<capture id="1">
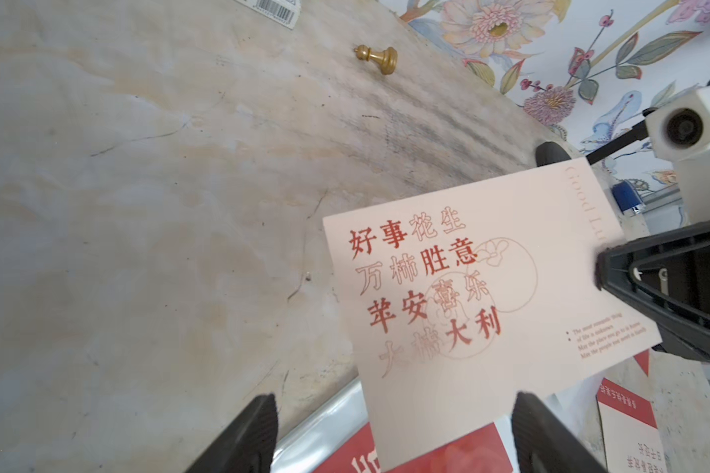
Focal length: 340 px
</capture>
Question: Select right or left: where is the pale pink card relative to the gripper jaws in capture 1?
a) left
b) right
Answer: b

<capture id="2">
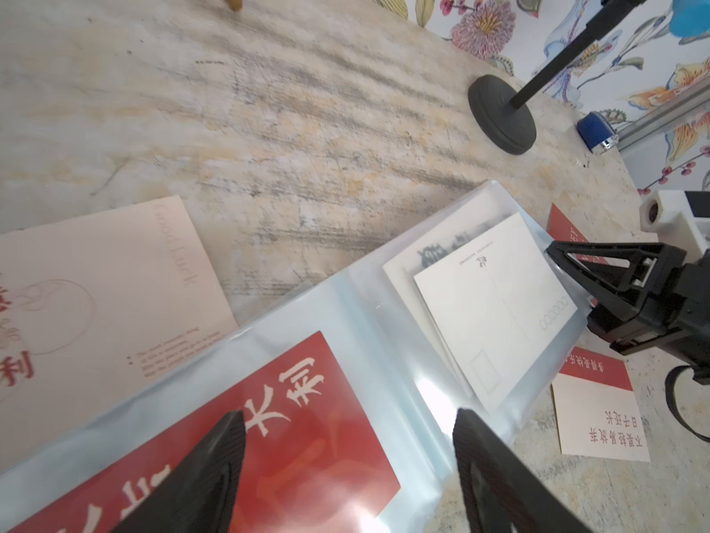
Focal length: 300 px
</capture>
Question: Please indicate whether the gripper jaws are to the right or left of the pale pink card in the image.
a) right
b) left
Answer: a

